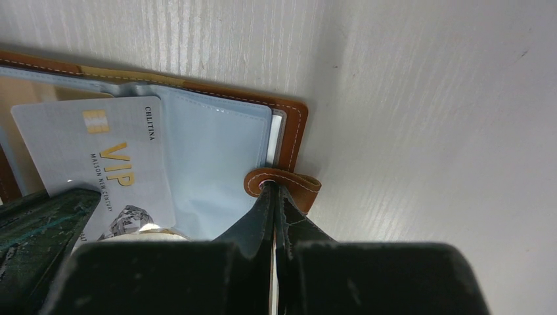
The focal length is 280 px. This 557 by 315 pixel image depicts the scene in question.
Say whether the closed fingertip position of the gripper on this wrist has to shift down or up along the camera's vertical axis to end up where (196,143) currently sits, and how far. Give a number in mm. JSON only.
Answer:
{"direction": "up", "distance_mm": 24}

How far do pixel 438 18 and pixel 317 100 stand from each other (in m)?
0.056

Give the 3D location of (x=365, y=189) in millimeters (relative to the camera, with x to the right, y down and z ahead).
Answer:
(49, 17, 157)

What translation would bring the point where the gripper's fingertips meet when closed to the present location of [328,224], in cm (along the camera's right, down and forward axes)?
(3.3, 2.3, 2.3)

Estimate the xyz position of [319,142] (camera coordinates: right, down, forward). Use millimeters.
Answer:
(21, -8, 142)

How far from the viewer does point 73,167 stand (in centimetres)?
12.7

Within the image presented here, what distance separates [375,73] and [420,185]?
0.070m

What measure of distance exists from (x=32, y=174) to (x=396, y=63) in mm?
183

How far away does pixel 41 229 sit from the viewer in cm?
12.4

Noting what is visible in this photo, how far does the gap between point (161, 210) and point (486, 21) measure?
0.573 feet

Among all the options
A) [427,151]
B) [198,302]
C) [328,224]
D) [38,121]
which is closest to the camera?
[198,302]

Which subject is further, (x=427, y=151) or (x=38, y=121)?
(x=427, y=151)

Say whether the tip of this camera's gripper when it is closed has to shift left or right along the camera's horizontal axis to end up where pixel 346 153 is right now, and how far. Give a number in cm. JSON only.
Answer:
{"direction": "right", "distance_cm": 3.7}

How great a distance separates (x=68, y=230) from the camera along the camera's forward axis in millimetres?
131

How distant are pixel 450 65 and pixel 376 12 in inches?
1.57

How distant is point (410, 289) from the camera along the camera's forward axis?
30 millimetres

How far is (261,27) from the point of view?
4.49 inches

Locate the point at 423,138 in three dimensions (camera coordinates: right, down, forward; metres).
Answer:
(0.072, -0.010, 0.138)

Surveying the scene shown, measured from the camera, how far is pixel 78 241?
140 mm

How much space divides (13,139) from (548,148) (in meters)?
0.258

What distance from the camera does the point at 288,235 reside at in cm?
8.2

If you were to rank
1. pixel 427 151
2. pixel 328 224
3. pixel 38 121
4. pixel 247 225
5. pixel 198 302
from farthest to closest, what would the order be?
pixel 328 224, pixel 427 151, pixel 38 121, pixel 247 225, pixel 198 302

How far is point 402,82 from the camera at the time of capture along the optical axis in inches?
4.87

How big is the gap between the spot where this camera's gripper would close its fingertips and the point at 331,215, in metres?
0.042

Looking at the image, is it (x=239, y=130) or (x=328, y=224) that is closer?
(x=239, y=130)

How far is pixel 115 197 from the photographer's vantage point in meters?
0.143

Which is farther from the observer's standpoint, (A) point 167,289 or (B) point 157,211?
(B) point 157,211
